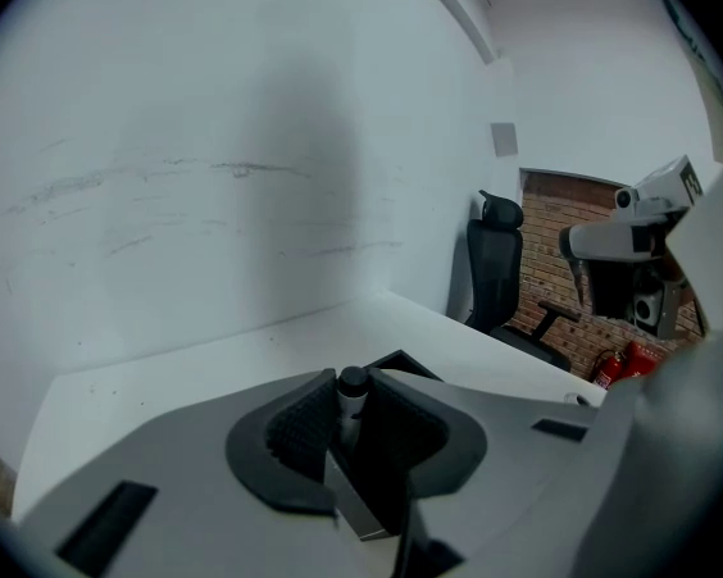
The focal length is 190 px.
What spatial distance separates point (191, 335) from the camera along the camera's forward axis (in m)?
0.247

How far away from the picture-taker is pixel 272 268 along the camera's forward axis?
0.314 m

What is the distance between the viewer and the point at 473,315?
0.804 meters

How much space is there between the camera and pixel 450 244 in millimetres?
769

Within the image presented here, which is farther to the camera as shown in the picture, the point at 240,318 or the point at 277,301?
the point at 277,301

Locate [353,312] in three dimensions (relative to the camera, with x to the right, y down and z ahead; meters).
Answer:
(-0.018, 0.051, 0.427)

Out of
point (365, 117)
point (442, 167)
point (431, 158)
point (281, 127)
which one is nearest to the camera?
point (281, 127)

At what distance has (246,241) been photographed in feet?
0.886

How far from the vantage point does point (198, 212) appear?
0.207 metres

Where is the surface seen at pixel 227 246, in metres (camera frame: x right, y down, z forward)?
(-0.204, -0.063, 0.252)

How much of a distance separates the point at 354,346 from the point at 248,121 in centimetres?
39.7

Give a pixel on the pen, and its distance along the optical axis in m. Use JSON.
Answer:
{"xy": [350, 383], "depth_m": 0.097}

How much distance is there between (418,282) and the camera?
0.669m

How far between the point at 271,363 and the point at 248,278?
0.467ft

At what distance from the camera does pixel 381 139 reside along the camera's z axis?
1.223 ft

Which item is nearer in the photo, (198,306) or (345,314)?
(198,306)

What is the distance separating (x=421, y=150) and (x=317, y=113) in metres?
0.341

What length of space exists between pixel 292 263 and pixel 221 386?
229 millimetres
